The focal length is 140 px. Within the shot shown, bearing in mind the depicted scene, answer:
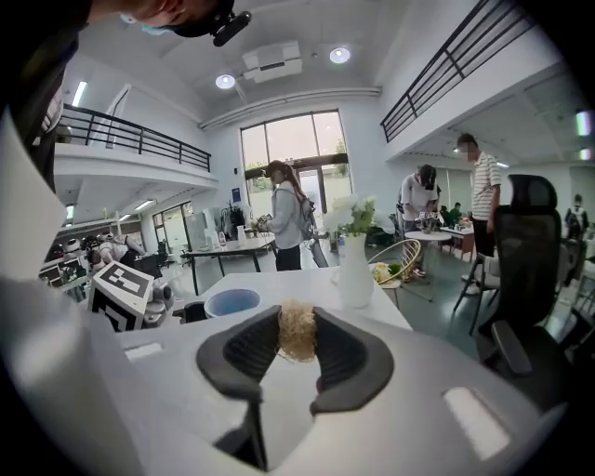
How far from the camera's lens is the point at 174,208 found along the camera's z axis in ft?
15.081

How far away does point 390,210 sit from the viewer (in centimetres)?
394.9

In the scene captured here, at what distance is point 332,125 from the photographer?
3969 mm

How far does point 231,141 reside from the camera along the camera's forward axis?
409.8 cm

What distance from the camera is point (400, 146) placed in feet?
9.387

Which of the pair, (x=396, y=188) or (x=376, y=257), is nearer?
(x=376, y=257)

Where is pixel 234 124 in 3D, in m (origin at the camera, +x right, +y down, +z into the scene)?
(-2.312, -4.131, 3.980)

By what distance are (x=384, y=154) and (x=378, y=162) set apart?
0.344 metres

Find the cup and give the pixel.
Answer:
(232, 301)

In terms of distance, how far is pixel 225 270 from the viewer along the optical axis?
3.081m

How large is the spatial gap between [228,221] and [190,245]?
2.174m

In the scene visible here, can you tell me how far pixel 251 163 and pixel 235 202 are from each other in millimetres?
1472

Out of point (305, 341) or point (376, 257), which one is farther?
point (376, 257)

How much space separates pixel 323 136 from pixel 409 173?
3131mm

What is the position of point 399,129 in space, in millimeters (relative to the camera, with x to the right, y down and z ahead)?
(2862, -3101, 2883)

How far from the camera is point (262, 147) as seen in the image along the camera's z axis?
428.2cm

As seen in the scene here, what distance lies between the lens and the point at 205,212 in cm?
426.7

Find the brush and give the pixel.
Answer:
(298, 329)

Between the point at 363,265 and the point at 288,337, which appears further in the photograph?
the point at 363,265
